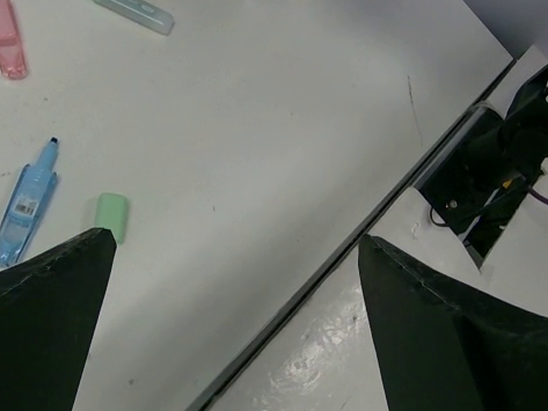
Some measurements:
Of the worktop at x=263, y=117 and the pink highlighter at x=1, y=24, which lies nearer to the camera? pink highlighter
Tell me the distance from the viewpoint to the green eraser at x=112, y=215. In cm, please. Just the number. 36.9
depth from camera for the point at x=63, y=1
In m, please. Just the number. 0.423
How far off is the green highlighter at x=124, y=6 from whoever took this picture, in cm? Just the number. 44.0
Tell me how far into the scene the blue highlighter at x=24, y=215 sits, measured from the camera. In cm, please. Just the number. 34.1
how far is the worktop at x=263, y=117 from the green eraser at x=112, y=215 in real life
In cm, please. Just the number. 19.2
